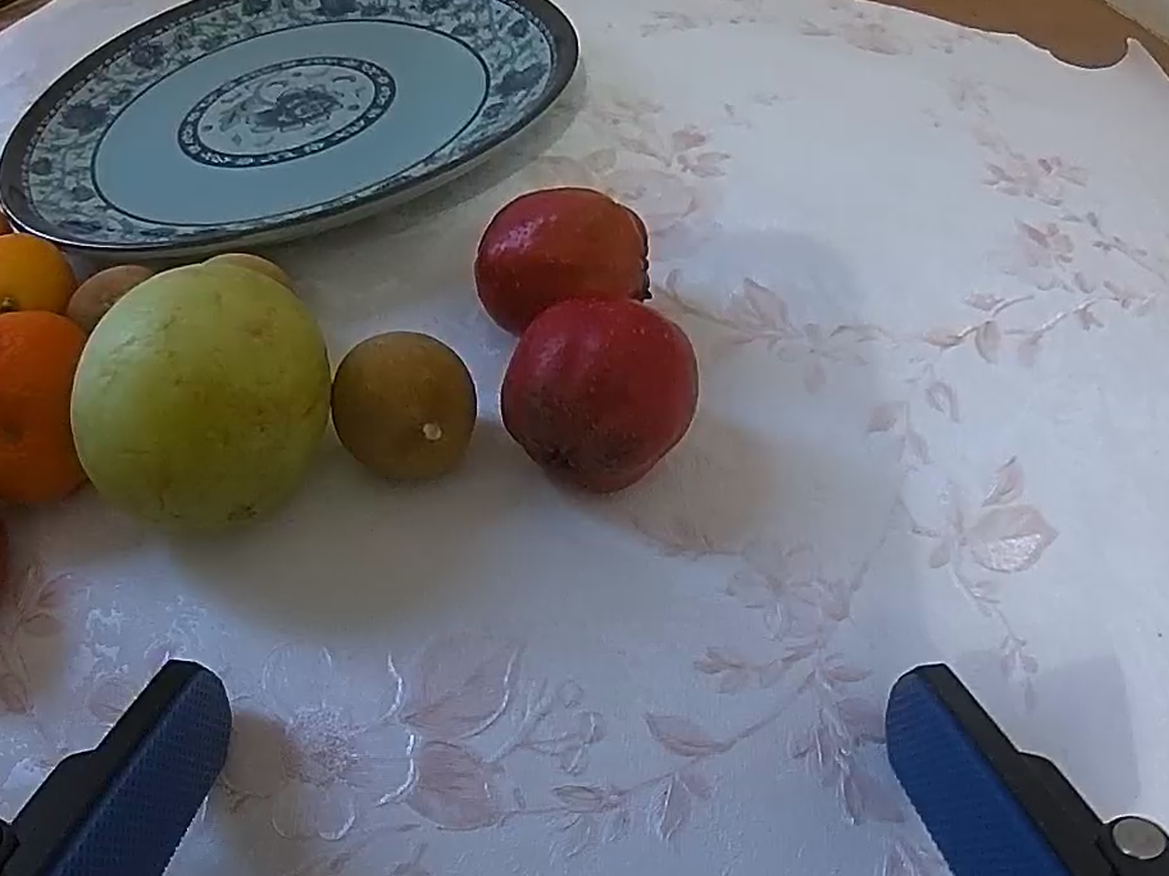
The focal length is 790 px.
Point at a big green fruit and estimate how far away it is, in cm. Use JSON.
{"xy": [201, 396], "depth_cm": 10.1}
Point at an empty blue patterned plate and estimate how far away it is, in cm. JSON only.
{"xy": [291, 112], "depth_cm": 20.9}
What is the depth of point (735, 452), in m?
0.14
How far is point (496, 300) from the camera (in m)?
0.14
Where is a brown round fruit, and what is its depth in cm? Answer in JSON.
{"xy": [403, 406], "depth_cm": 12.6}
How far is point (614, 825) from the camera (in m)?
0.10
